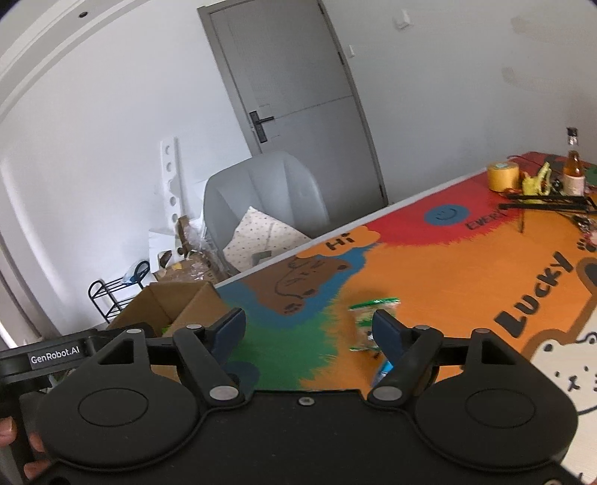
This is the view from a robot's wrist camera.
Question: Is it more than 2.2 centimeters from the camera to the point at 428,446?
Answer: yes

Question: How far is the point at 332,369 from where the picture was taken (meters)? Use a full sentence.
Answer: The point at 332,369 appears at a camera distance of 0.287 meters.

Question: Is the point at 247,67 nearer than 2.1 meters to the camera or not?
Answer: yes

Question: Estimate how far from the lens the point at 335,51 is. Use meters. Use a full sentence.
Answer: The point at 335,51 is at a depth of 1.634 meters.

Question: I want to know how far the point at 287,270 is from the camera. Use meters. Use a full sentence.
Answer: The camera is separated from the point at 287,270 by 0.513 meters.

